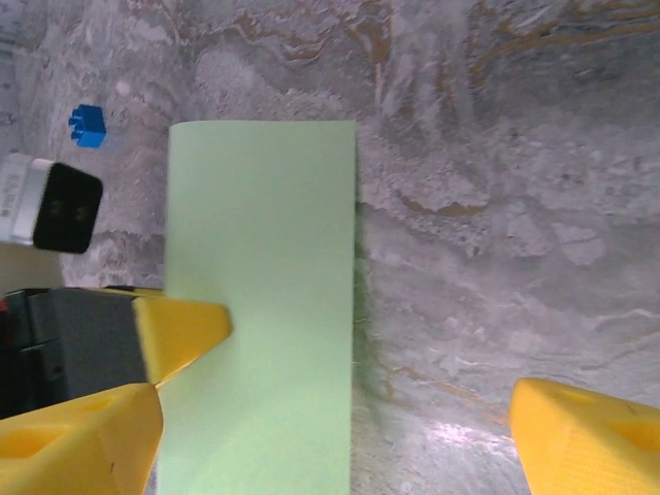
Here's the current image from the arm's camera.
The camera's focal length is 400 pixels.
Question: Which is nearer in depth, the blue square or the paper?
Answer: The paper.

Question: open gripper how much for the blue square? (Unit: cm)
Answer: 3.6 centimeters.

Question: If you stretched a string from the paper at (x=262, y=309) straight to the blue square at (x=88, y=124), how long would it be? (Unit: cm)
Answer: 34.4 centimeters.

